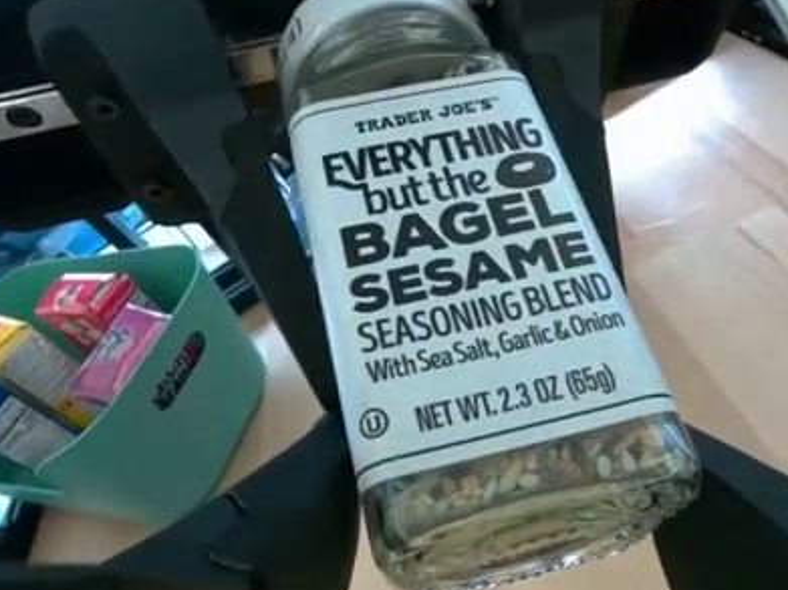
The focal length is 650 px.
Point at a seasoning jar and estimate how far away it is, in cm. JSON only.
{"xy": [522, 454], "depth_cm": 8.1}
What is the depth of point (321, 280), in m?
0.09
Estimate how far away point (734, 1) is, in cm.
15.8
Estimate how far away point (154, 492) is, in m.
0.44
